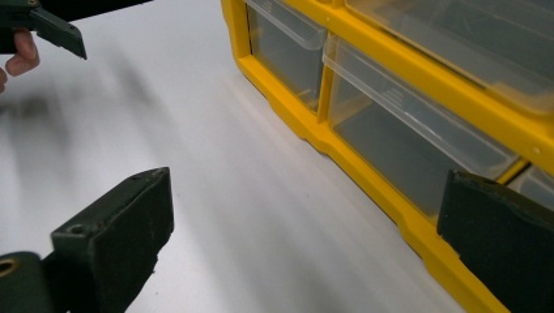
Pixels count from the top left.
Am I right that the spot at pixel (348, 133) is closer to the camera than the spot at pixel (278, 116), or not?
Answer: yes
Am I right that the spot at pixel (460, 275) is closer to the camera than the organizer at (288, 107), or not?
Answer: yes
Am I right that the spot at pixel (243, 28) is closer to the camera than the spot at pixel (130, 213), or not?
Answer: no
Am I right that the spot at pixel (76, 187) is closer to the camera than the spot at pixel (114, 89), or not?
Answer: yes
What is the direct line distance between the organizer at (288, 107) and the spot at pixel (278, 116)? Tell me briefly.
Answer: The 3D distance between the organizer at (288, 107) and the spot at pixel (278, 116) comes to 2.7 cm.
